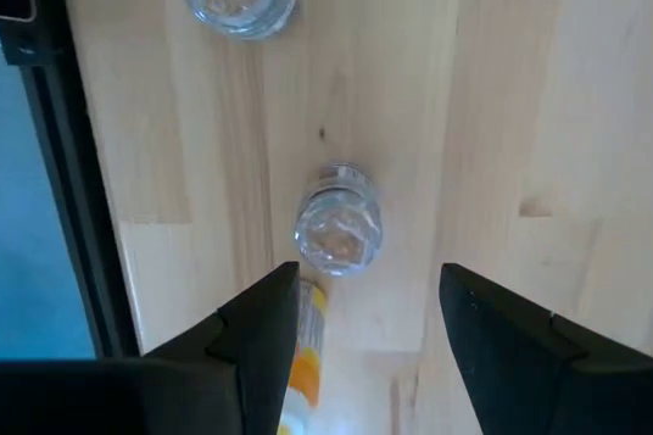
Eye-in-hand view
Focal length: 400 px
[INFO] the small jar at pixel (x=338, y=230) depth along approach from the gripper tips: 2.3 in
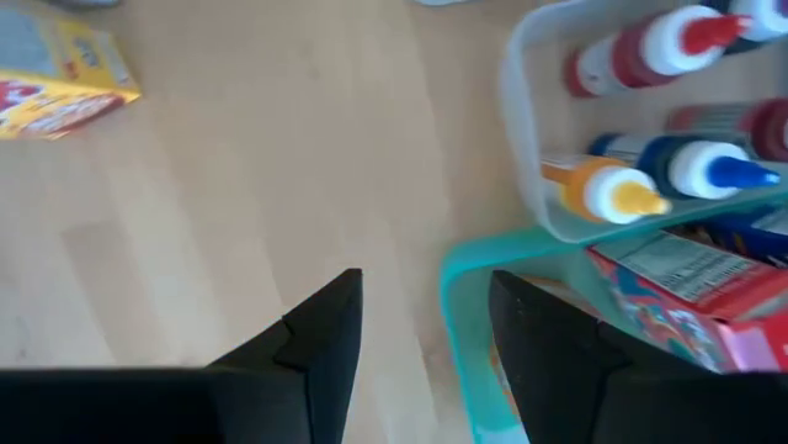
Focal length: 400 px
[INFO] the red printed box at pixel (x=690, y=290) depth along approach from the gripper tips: 3.0 in
